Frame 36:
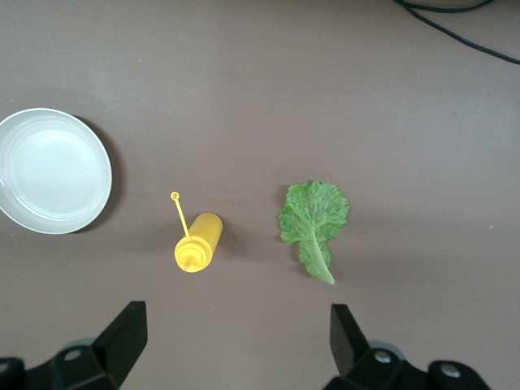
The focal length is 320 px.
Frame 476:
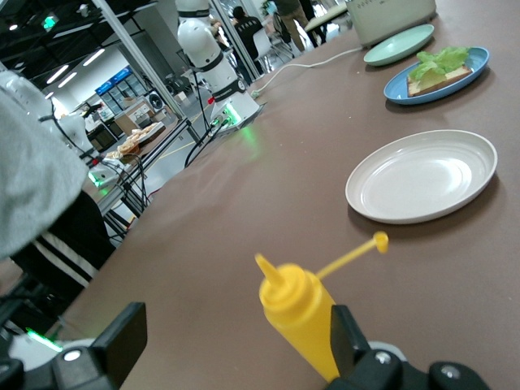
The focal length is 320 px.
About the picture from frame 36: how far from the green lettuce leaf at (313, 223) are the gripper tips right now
Approximately 36.3 cm.
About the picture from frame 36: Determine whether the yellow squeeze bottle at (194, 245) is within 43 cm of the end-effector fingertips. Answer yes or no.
Yes.
